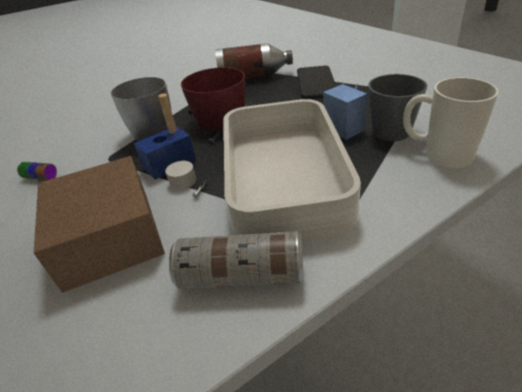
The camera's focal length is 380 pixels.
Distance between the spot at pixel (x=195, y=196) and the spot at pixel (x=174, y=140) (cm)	10
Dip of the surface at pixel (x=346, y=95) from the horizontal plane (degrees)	0
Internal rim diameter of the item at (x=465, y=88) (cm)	7
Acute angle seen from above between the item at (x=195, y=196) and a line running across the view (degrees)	72
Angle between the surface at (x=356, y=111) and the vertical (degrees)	0
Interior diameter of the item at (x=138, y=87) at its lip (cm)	9
